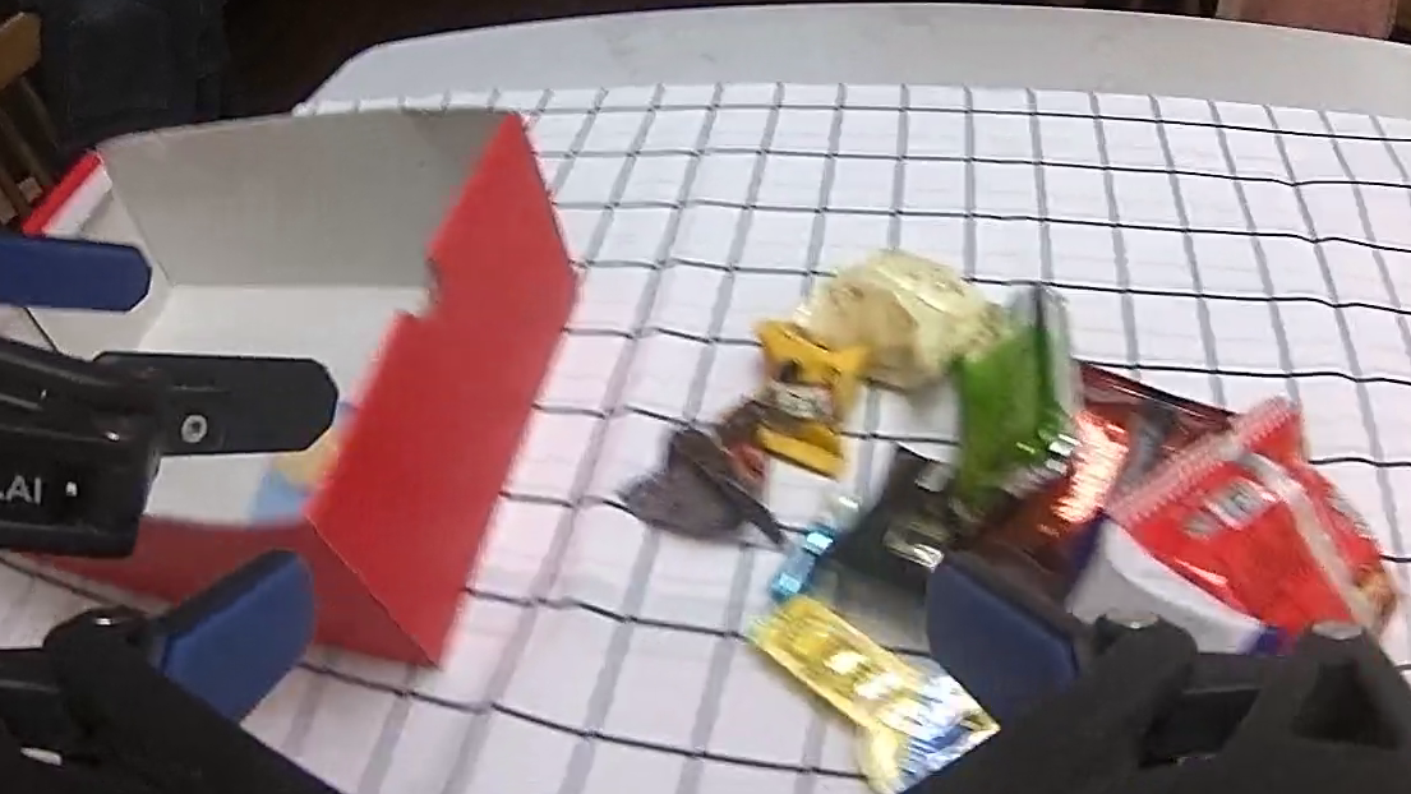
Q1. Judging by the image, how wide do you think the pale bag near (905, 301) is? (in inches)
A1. 2.4 in

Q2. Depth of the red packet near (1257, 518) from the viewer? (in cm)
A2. 26.1 cm

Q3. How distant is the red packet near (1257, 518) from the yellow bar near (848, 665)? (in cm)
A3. 14.9 cm

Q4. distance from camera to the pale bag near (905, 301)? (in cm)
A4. 36.4 cm

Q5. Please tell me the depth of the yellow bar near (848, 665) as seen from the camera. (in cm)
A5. 30.2 cm

